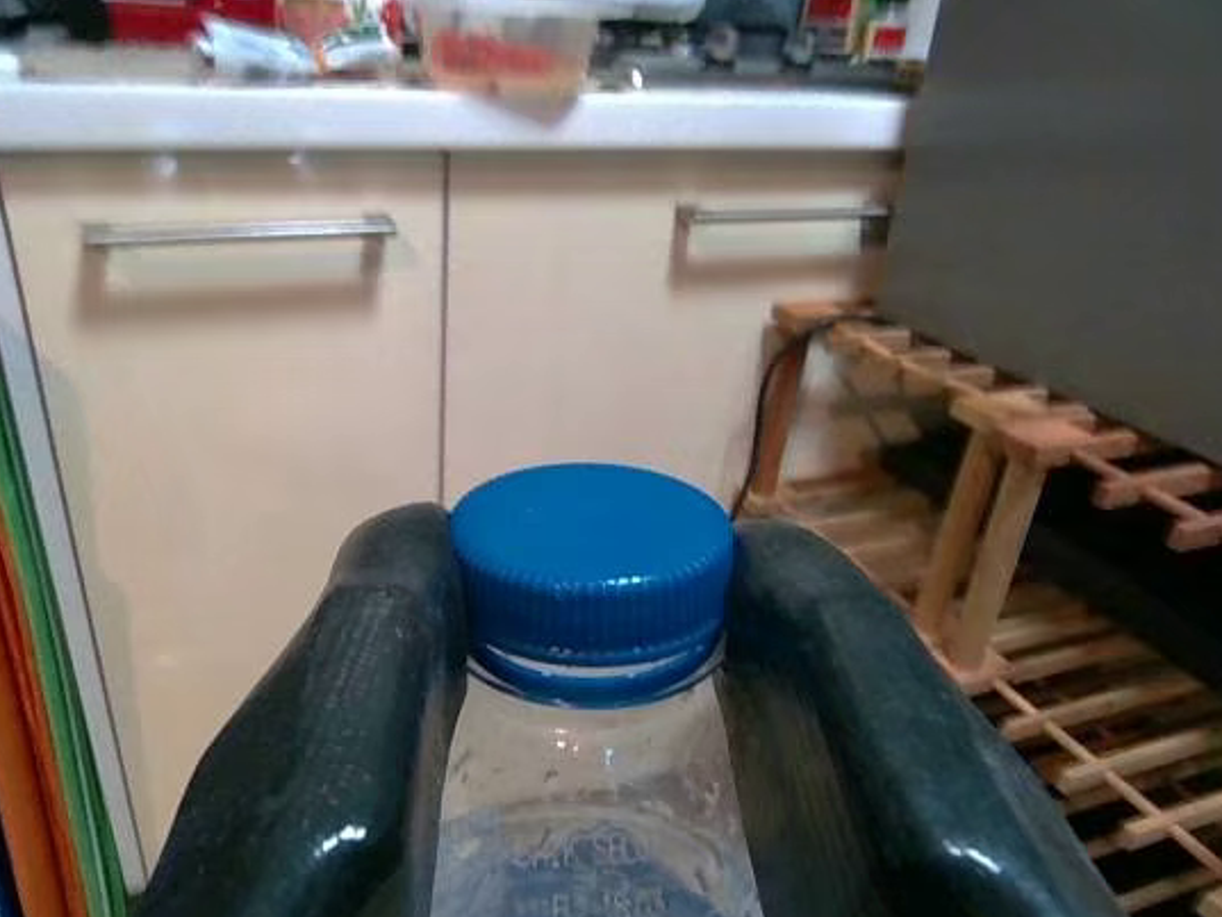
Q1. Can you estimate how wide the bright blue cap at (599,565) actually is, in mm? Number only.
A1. 24

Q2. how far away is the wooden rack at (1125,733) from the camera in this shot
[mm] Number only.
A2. 619

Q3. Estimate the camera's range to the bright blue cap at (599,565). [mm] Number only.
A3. 83

